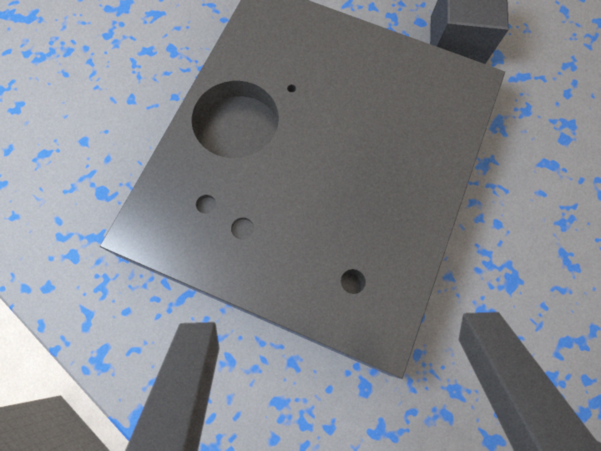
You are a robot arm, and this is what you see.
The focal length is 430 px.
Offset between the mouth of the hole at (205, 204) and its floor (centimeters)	0.4
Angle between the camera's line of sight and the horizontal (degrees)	74
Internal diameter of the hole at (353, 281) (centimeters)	1.3
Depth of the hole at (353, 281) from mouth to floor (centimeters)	1.5
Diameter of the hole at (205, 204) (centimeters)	1.1
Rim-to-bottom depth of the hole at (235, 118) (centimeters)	1.6
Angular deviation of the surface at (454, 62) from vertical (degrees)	90
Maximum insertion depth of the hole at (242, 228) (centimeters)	0.4
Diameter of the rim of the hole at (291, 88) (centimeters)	0.5
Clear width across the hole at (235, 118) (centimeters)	4.8
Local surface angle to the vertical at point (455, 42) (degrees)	0
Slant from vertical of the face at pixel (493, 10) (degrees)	90
